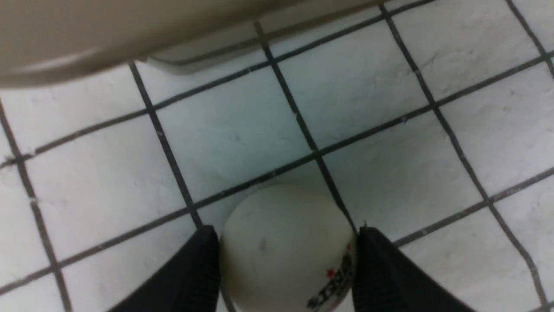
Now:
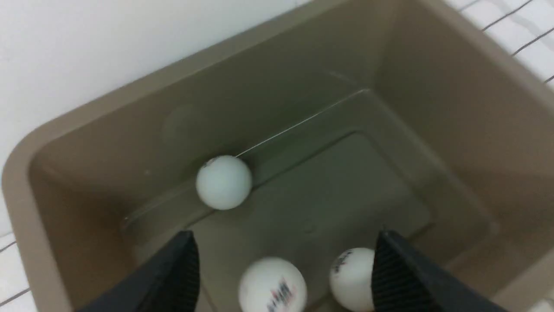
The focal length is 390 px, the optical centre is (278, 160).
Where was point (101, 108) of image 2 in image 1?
out of view
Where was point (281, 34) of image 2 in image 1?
out of view
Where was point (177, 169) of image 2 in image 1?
out of view
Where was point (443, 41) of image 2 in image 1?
out of view
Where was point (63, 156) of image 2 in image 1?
out of view
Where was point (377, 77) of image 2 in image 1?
out of view
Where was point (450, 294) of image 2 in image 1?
on the gripper
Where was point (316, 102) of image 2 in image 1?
out of view
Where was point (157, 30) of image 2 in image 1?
out of view
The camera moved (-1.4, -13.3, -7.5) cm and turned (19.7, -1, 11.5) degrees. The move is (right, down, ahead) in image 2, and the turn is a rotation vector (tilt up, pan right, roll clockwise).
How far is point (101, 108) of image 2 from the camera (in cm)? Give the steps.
Match in image 1: out of view, so can't triangulate
Depth ≈ 22.6 cm
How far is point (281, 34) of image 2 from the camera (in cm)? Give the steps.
Match in image 1: out of view, so can't triangulate
Depth ≈ 24.8 cm
